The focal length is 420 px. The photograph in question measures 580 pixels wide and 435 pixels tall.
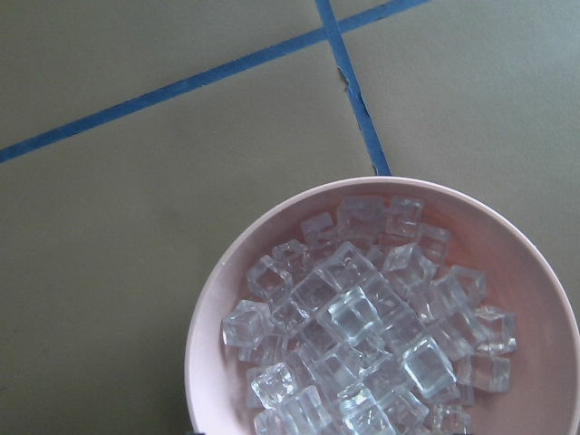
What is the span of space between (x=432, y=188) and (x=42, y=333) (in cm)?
31.1

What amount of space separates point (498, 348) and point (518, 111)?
0.17 metres

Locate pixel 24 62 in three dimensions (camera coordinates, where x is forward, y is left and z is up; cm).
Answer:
(33.2, 21.2, 12.2)

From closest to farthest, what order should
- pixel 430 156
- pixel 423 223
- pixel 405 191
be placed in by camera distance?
pixel 405 191 < pixel 423 223 < pixel 430 156

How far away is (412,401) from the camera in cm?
26.0

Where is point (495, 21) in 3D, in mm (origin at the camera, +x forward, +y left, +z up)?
(313, -153, 146)

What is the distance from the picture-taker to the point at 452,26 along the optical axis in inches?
12.39

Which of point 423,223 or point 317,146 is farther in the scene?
point 317,146

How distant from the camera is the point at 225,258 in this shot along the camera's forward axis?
0.22 metres

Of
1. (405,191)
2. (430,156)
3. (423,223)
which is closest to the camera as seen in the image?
(405,191)

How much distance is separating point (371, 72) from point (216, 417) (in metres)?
0.26

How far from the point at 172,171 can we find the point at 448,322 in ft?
0.73

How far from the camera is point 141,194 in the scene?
326 mm

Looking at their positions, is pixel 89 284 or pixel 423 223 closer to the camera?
pixel 423 223

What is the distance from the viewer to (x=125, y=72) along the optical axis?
327mm

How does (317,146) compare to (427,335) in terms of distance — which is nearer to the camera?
(427,335)

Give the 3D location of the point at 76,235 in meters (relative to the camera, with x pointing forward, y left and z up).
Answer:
(0.328, 0.168, -0.015)

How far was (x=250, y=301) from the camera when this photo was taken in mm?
272

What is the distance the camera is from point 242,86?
32.2 cm

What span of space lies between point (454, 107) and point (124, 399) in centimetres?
33.7

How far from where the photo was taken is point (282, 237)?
270 millimetres

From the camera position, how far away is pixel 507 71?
1.024ft

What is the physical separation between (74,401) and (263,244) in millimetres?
209
